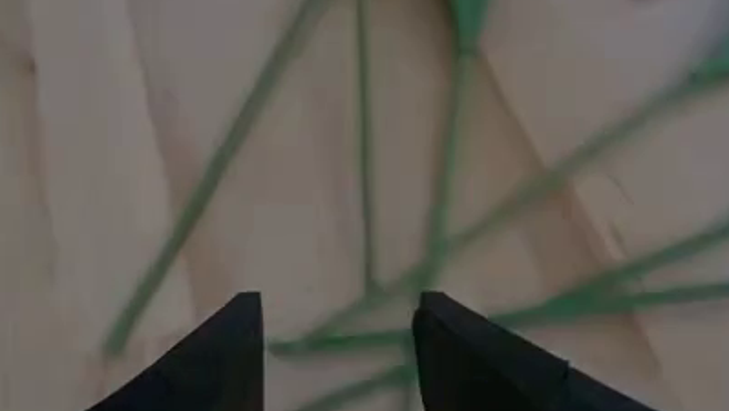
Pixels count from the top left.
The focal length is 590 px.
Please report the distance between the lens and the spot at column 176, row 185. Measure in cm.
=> roughly 21.8 centimetres
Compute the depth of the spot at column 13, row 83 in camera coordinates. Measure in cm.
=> roughly 23.7 centimetres
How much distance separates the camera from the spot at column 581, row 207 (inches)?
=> roughly 8.7 inches
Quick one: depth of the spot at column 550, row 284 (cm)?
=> roughly 20.8 centimetres
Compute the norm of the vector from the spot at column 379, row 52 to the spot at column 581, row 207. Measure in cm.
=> roughly 10.0 centimetres
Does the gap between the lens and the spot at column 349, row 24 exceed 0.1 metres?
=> yes
